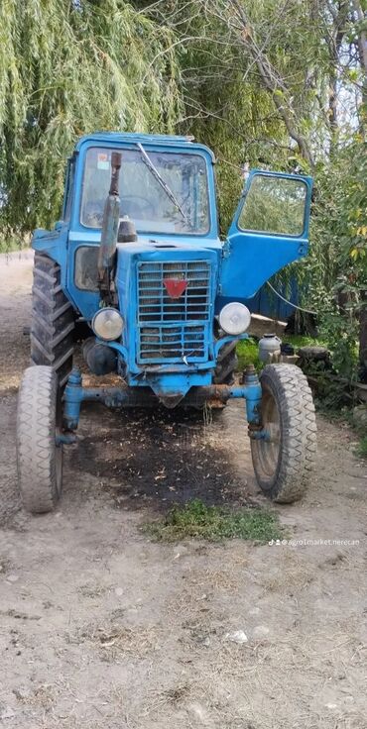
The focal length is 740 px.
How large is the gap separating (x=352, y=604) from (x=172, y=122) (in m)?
6.29

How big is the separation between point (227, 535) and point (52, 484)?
3.48 ft

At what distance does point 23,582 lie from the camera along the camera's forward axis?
3.64 m

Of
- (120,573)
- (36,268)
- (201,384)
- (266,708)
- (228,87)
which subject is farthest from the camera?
(228,87)

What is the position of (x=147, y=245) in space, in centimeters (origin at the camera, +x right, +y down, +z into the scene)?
(-22, -74, 455)

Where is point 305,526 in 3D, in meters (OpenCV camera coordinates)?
(0.72, 0.96, 4.35)

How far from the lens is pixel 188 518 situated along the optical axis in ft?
14.1

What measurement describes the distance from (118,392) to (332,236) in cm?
282

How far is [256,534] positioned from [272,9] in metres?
6.47

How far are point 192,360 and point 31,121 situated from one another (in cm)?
425

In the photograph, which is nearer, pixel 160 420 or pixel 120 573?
pixel 120 573

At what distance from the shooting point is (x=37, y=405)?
4.33 metres

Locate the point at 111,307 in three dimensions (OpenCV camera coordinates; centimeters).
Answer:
(-47, -37, 482)

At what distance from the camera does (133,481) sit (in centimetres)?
503

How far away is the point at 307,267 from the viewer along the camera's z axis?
6949 mm

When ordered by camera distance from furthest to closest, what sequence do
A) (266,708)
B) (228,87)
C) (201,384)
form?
(228,87) > (201,384) > (266,708)

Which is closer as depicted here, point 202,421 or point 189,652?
point 189,652

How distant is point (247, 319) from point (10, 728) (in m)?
2.73

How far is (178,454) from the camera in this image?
5.59 meters

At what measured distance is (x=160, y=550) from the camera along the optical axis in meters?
4.01

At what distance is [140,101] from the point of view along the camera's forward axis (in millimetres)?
7867

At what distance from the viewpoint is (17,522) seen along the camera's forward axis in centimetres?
433

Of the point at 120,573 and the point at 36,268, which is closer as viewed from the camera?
the point at 120,573
